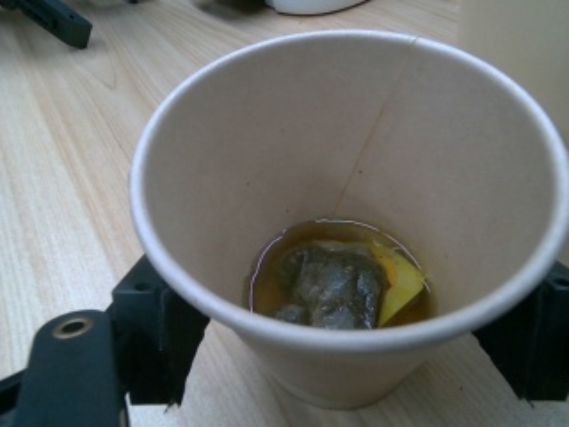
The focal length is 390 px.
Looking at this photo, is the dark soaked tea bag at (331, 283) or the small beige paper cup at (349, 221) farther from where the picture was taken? the small beige paper cup
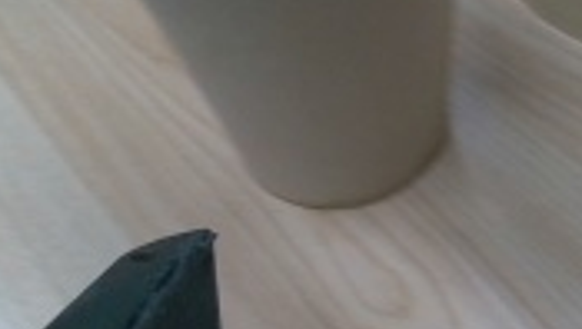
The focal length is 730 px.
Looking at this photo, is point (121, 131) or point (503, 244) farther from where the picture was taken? point (121, 131)
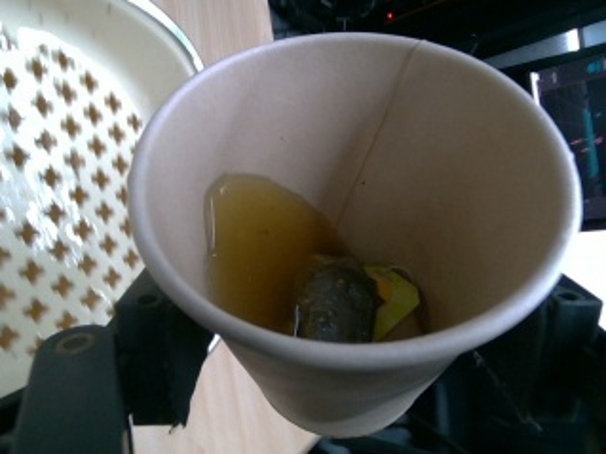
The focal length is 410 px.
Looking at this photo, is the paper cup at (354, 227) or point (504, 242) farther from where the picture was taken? the paper cup at (354, 227)
